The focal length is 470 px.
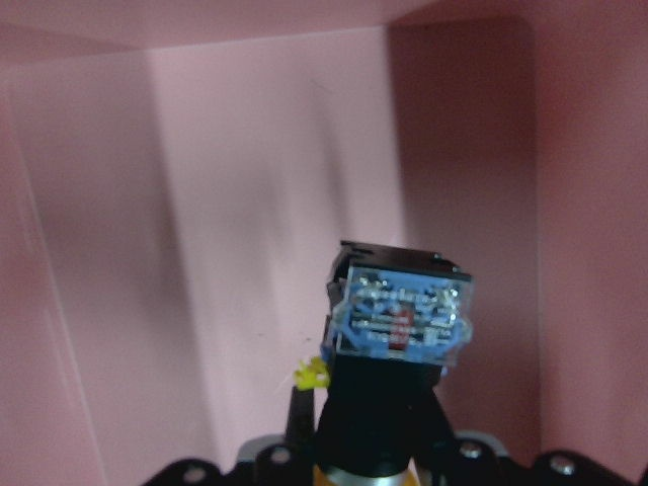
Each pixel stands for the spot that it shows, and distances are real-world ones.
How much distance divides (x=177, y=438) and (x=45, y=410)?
5.9 cm

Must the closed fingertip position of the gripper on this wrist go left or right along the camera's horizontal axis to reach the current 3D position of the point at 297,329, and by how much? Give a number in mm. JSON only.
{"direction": "left", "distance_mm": 25}

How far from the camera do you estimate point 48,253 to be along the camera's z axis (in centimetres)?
20.3

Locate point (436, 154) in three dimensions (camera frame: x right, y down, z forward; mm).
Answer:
(49, -39, 207)

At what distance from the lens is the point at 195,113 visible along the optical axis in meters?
0.198

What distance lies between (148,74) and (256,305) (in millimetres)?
109

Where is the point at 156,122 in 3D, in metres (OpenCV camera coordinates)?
(-0.071, -0.051, 0.198)

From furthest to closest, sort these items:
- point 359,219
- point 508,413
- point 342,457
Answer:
point 508,413 → point 359,219 → point 342,457

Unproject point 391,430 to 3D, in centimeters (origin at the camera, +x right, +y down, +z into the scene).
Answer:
(1.8, 5.3, 13.3)

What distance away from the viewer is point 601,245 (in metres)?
0.180

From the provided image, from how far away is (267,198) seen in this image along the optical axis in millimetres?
207

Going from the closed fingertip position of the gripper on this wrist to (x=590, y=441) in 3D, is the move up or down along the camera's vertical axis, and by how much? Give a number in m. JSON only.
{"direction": "down", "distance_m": 0.028}

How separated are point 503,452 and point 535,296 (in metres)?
0.122

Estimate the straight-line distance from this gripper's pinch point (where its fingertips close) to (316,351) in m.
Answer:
0.064

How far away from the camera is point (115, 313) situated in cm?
21.0

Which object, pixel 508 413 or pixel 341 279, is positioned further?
pixel 508 413

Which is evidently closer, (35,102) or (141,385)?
(35,102)

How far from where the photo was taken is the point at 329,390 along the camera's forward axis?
0.438ft

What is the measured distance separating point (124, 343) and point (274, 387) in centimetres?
7.2

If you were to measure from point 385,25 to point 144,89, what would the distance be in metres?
0.103

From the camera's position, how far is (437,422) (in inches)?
5.11

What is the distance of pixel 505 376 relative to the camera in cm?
22.9

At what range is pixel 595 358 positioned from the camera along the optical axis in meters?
0.191

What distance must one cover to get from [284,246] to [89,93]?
0.102 m

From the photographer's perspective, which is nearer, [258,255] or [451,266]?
[451,266]

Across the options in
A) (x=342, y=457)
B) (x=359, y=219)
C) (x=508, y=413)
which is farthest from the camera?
(x=508, y=413)

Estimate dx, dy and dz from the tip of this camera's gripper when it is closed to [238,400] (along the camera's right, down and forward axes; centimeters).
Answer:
(-5.3, 1.7, 6.3)
